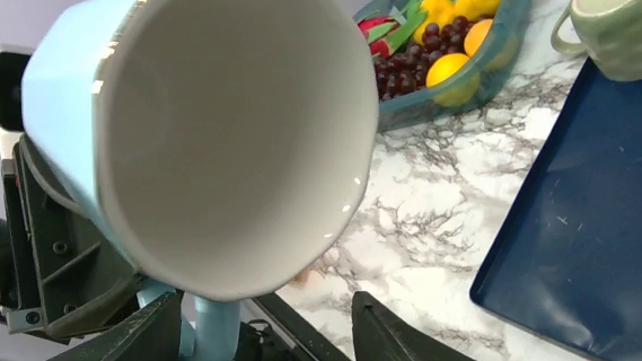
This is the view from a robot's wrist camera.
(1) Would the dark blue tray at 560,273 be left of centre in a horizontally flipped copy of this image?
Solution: yes
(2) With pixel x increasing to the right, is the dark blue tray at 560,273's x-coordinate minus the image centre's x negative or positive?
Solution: positive
